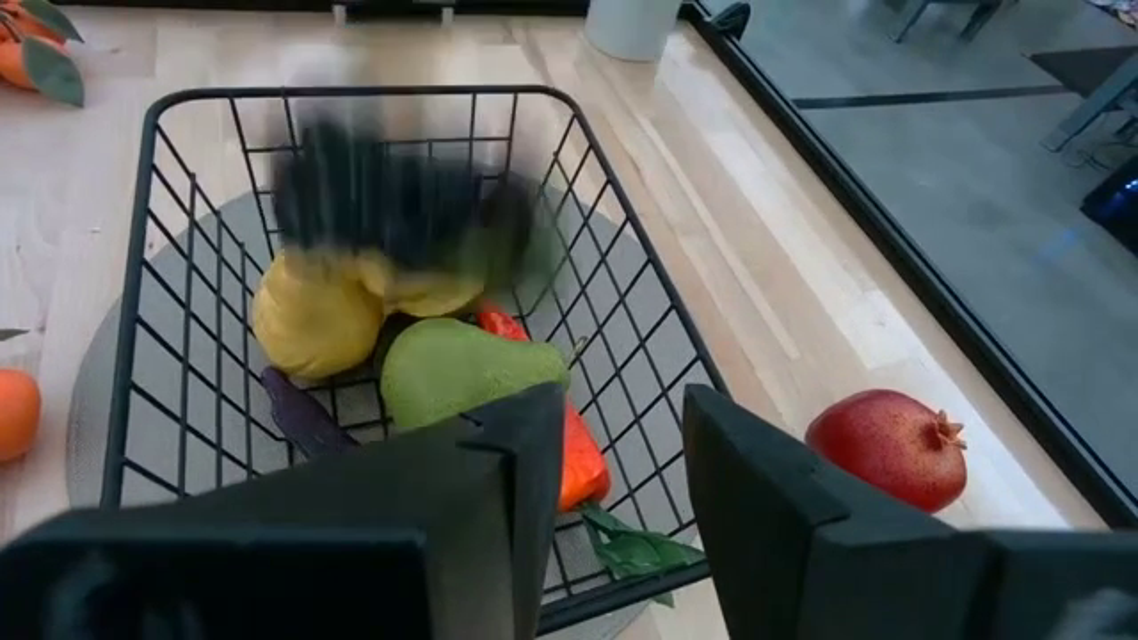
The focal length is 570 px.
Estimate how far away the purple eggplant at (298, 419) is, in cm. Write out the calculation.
Real size: about 2.2 cm
Edge pixels: (285, 433), (318, 401)
Size in the image = sqrt((318 - 285)^2 + (433 - 401)^2) = 46 px
Depth = focal length * real size / size in the image = 570 * 2.2 / 46 = 27.3 cm
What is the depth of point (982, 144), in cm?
264.8
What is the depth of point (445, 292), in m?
0.32
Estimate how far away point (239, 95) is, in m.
0.28
